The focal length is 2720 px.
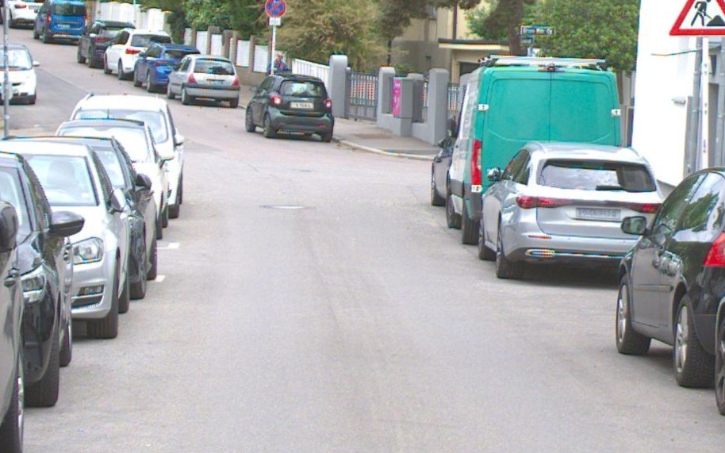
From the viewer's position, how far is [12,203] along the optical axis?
1248 cm

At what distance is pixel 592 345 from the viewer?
843 inches

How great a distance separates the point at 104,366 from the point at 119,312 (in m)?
1.55

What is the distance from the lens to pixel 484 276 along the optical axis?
2956cm

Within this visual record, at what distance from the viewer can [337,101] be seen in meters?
65.2

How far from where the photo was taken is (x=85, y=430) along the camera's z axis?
48.1 feet

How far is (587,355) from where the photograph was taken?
2026 centimetres

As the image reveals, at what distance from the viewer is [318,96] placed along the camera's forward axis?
65.1 metres

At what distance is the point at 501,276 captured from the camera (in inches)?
1164

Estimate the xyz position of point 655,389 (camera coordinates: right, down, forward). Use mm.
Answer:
(1928, 1071, 17871)

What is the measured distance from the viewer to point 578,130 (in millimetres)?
34368

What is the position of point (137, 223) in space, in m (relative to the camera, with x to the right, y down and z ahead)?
(-1.73, -0.02, 20.99)

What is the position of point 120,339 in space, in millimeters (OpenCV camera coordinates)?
(-1808, 843, 20421)
